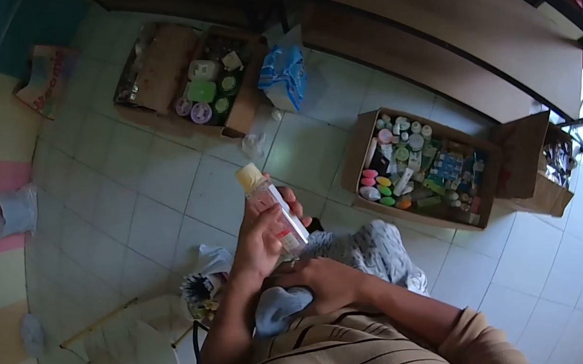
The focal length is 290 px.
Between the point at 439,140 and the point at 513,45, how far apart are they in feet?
1.67

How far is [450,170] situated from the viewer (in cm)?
102.9

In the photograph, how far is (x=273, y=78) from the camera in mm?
890

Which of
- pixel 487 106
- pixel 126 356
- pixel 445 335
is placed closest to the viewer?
pixel 445 335

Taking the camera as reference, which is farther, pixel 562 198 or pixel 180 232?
pixel 180 232

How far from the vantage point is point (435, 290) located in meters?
1.10

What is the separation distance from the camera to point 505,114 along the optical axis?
42.10 inches

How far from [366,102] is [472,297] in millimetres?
1002

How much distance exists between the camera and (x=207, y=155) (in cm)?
128.2

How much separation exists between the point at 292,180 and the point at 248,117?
319 millimetres

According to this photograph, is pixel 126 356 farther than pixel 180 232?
No

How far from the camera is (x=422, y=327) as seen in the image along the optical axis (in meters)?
0.31

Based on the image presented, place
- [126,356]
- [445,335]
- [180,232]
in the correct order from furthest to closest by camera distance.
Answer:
1. [180,232]
2. [126,356]
3. [445,335]

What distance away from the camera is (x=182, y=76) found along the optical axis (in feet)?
3.35

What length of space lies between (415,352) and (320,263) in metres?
0.18

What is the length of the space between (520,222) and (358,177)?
0.87 metres

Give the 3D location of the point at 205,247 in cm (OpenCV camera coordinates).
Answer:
(-37.8, 27.7, 122.1)

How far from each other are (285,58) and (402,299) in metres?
0.80

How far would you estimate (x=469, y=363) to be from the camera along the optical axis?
0.25m

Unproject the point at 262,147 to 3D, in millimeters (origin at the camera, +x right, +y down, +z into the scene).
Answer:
(-125, -148, 1250)

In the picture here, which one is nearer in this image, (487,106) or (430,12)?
(430,12)

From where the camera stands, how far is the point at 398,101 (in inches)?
45.40

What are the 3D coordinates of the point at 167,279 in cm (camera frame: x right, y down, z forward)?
(-63.6, 47.3, 132.9)
